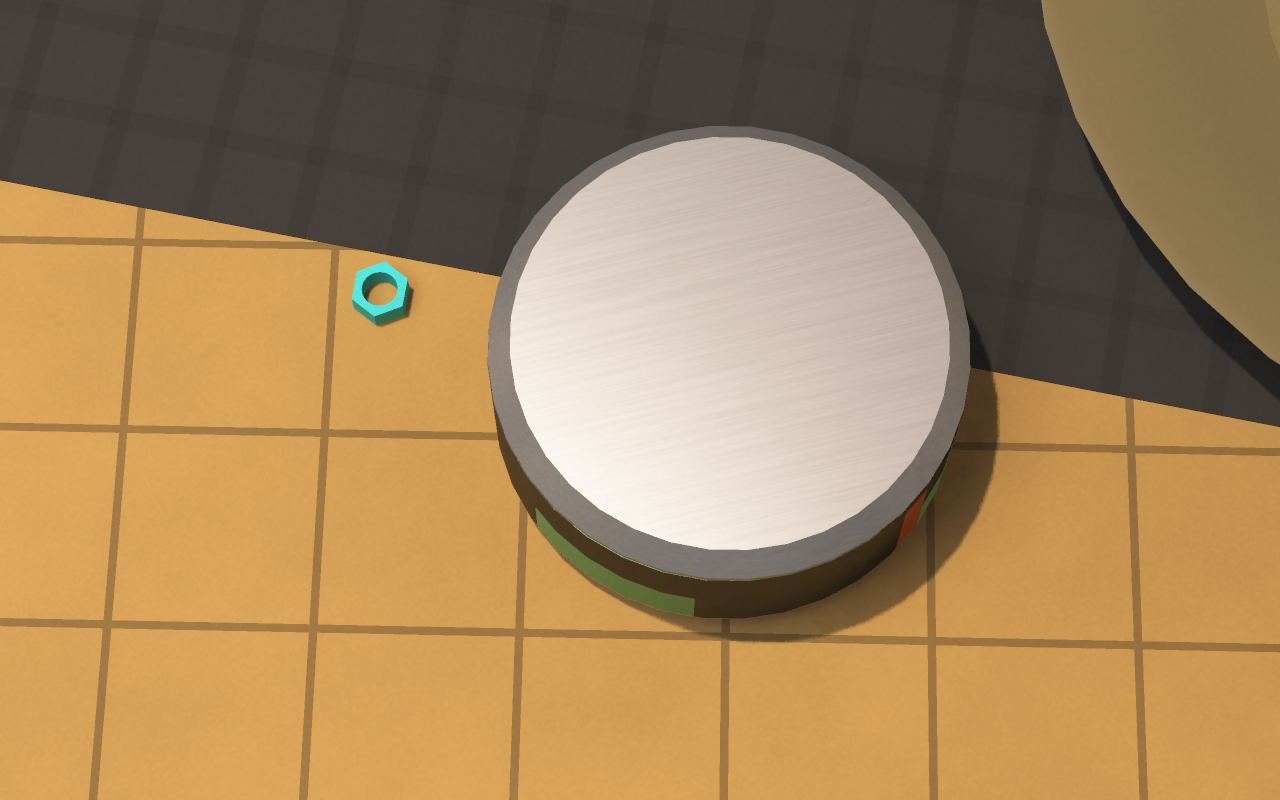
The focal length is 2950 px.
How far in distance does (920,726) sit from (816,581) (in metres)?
0.04

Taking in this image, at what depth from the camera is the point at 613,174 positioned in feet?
1.72

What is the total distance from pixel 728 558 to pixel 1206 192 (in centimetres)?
11.8

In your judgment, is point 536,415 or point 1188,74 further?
point 1188,74

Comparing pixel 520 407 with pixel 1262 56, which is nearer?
pixel 520 407

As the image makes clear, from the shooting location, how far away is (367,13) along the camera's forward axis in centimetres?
57.4

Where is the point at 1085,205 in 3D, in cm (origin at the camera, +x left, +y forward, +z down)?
(-8.5, 56.1, -3.7)

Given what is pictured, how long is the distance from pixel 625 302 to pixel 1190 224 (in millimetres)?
106

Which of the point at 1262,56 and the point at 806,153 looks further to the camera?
the point at 1262,56

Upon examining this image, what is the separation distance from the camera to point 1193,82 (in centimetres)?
55.7

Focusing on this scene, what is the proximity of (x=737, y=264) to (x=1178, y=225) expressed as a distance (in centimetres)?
8.3

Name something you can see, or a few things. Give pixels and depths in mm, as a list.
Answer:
- nut (372, 278): 553 mm

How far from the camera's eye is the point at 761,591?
514mm

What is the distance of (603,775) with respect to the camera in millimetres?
525

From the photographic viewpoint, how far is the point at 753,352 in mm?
514

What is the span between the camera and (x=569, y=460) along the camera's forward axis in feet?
1.67

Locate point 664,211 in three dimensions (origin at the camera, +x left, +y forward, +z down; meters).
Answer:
(-0.004, 0.523, -0.033)

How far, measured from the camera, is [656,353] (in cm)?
51.4
